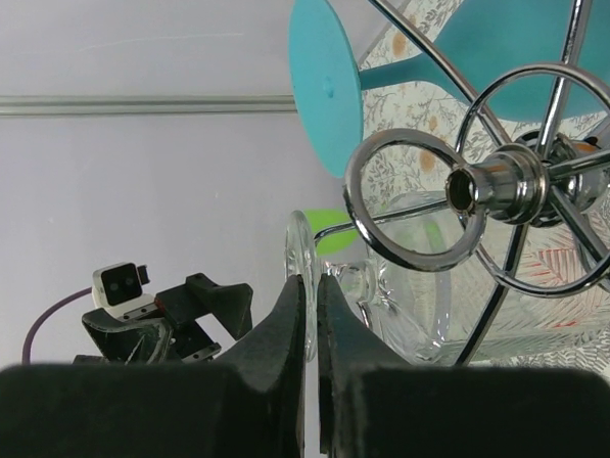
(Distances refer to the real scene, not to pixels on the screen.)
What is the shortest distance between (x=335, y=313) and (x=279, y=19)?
0.699m

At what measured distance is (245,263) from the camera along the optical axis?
2.974ft

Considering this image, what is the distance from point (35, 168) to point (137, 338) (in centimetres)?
58.7

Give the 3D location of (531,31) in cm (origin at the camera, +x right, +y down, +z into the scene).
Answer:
(9.3, -8.1, 17.7)

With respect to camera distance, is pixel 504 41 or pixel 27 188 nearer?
pixel 504 41

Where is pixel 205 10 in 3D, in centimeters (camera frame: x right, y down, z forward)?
(-14.8, -32.5, 66.0)

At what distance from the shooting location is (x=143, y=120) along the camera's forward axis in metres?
0.895

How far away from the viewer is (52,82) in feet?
2.558

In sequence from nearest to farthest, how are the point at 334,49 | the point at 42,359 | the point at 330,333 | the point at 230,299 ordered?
the point at 330,333 → the point at 334,49 → the point at 230,299 → the point at 42,359

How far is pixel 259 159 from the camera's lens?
3.136 feet

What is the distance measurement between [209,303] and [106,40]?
1.560 feet

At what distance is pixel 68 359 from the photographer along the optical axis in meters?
0.784

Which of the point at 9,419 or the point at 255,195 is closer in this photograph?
the point at 9,419

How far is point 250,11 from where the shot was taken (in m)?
0.674

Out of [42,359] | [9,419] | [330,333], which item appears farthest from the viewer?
[42,359]

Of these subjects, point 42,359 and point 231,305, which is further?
point 42,359

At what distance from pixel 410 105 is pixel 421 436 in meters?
0.725

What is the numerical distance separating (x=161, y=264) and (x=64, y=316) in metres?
0.188

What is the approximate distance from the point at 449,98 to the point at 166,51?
468mm

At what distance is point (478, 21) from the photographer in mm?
188

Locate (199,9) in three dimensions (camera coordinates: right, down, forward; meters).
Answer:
(-0.155, -0.324, 0.654)

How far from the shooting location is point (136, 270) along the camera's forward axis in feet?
1.645

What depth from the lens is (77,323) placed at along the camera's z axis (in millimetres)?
796
